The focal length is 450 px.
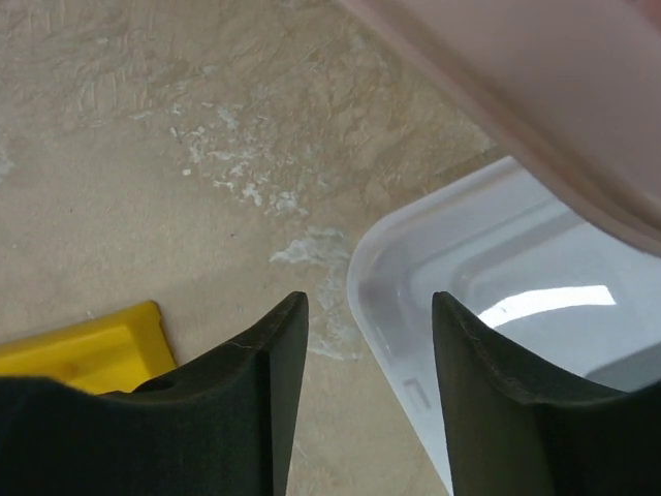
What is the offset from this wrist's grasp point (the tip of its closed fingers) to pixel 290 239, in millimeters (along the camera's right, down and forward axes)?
(-29, -21, 39)

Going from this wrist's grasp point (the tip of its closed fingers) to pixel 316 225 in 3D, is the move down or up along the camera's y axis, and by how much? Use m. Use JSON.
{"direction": "up", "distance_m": 0.027}

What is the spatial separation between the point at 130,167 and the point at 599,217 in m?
0.190

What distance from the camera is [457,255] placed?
18.1 centimetres

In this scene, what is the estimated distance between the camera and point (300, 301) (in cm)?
13.3

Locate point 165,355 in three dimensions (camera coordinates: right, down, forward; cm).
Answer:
(-7.0, 4.6, 19.9)

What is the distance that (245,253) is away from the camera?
19.2 centimetres

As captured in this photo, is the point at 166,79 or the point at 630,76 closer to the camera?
the point at 630,76

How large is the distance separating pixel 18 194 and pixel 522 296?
0.214 metres

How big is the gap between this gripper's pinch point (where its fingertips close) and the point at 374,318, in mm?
44

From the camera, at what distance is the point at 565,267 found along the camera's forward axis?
176mm

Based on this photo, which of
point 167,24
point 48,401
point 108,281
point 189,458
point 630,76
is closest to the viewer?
point 48,401

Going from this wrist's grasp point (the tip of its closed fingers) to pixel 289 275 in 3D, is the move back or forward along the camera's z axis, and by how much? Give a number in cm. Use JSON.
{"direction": "forward", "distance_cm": 4.2}

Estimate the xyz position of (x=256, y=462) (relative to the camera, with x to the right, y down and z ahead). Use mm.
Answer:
(-14, 40, 84)

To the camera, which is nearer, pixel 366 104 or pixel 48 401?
pixel 48 401

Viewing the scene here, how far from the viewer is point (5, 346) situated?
0.209m

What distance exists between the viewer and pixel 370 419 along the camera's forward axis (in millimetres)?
199

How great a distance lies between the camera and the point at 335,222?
18.5 centimetres

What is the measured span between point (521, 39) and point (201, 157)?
13.0 centimetres

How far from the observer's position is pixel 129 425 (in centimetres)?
4.8

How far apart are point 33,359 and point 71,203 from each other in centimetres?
6.7

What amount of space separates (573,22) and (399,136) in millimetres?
75

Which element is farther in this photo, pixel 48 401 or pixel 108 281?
pixel 108 281

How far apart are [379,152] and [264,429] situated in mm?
119

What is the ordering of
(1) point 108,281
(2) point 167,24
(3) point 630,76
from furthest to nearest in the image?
(1) point 108,281 > (2) point 167,24 > (3) point 630,76

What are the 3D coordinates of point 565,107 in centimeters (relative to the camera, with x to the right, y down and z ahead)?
(8.7, -5.2, 15.8)

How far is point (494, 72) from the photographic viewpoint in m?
0.161
